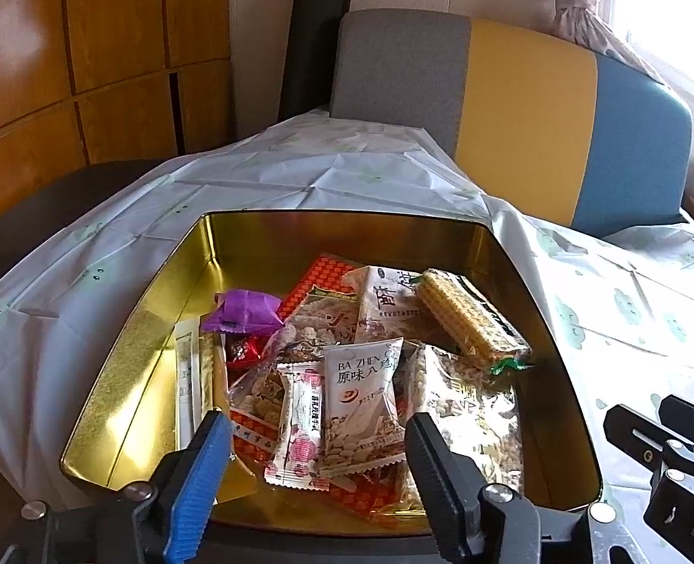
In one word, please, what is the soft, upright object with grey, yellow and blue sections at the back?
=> Cushion
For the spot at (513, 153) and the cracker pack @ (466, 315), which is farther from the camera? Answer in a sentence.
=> The spot at (513, 153) is further.
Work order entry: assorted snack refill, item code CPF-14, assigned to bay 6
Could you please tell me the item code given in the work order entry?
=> CPF-14
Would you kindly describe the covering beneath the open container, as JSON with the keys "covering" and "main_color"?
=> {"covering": "cloth", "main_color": "white"}
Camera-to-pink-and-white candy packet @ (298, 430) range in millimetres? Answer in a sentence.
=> That's 177 millimetres.
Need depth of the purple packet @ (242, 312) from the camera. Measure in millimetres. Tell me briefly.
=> 247 millimetres, roughly.
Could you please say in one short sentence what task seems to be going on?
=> A gripper appears to be reaching in to pick up a wrapped snack.
